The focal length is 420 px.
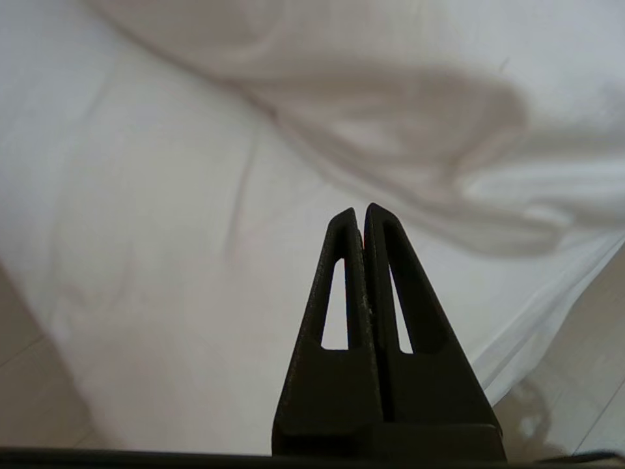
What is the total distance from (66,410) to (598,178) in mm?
840

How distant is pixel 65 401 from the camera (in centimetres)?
74.4

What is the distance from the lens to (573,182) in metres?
0.245

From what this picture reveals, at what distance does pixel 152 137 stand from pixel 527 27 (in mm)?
221

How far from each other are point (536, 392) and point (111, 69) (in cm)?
83.9

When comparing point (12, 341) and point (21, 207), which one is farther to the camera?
point (12, 341)

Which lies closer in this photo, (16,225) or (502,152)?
(502,152)

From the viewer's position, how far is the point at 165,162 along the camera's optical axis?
26.9cm

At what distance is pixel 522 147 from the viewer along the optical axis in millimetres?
219

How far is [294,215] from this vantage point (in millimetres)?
254

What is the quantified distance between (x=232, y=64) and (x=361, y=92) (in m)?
0.084

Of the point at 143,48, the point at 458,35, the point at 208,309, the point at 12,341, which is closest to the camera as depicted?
the point at 458,35

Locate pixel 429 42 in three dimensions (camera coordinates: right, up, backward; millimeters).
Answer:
(53, 88, -192)

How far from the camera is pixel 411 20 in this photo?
0.632ft

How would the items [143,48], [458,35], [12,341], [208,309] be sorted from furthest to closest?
1. [12,341]
2. [143,48]
3. [208,309]
4. [458,35]

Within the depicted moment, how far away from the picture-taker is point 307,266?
0.804 feet

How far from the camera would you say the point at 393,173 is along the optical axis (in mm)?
234

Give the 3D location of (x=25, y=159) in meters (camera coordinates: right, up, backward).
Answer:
(-0.185, 0.048, -0.278)

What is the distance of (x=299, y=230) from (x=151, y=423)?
132 millimetres

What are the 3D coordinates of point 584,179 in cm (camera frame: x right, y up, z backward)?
(16.1, 3.3, -24.6)

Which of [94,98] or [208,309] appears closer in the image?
[208,309]

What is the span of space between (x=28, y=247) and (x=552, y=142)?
31.2cm

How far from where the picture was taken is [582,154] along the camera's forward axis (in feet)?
0.761
